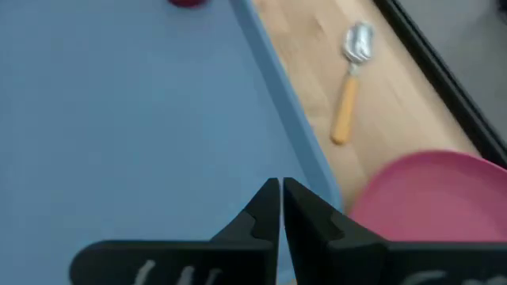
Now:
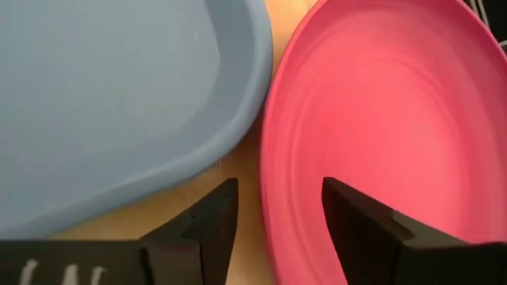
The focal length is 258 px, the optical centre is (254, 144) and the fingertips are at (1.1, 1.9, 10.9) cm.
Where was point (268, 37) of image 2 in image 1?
[339, 192]
